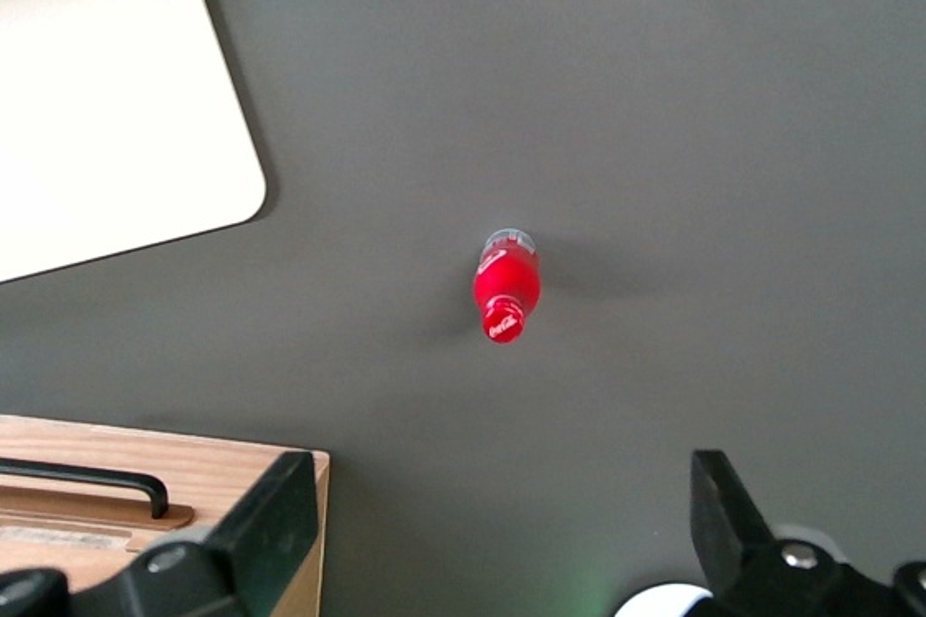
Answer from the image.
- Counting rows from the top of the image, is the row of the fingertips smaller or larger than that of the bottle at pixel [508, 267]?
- larger
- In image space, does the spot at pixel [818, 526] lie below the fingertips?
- yes
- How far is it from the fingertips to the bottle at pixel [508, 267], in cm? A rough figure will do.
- approx 34 cm
